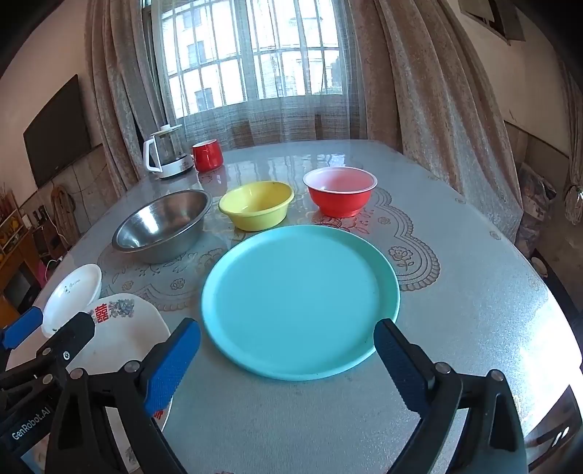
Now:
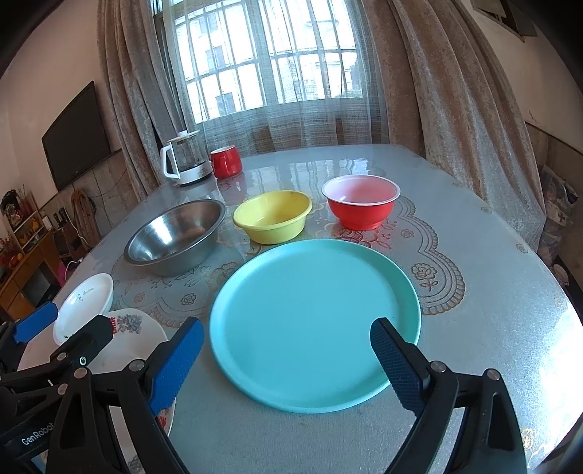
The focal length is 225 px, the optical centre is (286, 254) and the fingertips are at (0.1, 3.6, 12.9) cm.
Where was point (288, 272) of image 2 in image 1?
[273, 255]
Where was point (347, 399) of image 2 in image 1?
[337, 365]
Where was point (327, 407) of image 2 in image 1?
[318, 373]
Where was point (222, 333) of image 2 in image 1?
[213, 313]
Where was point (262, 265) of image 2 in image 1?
[248, 250]
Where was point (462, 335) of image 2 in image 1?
[440, 309]
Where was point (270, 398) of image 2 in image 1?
[263, 368]
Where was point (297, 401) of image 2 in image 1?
[290, 370]
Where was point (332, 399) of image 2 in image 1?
[323, 366]
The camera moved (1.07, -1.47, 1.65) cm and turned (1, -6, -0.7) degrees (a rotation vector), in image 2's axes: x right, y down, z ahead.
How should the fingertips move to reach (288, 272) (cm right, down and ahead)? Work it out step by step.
Same point in image 1: (273, 255)
Lens distortion: small
Without the rotation = (273, 255) rotated by (-1, 6, 0.7) degrees = (297, 259)
Parallax in y = 259 - 272 = -13 px
Pixels from centre = 259 - 254 = 5 px
Depth = (focal length × move down - pixels from centre × move ahead) / parallax = (225 × (-1.47) - 5 × 1.65) / (-13) = (-330.75 - 8.25) / (-13) = -339 / (-13) = 26.1 cm
Right of the camera = (x - centre x) × depth / focal length = (288 - 286) × 26.1 / 225 = 0.2 cm
Down from the camera = (y - centre y) × depth / focal length = (272 - 254) × 26.1 / 225 = 2.1 cm
Offset = (right, down, depth) - fingertips = (0.2, 2.1, 26.1) - (0.1, 3.6, 12.9) = (0.1, -1.5, 13.2) cm
Between the fingers? no
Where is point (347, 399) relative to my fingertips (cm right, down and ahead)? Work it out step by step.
Same point in image 1: (337, 365)
Lens distortion: too large to triangulate
Depth by eye ≈ 13.5 cm
Right of the camera ≈ 4.5 cm
Down from the camera ≈ 10.5 cm
Offset = (right, down, depth) - fingertips = (4.5, 10.5, 13.5) - (0.1, 3.6, 12.9) = (4.4, 6.9, 0.6) cm
Between the fingers? no
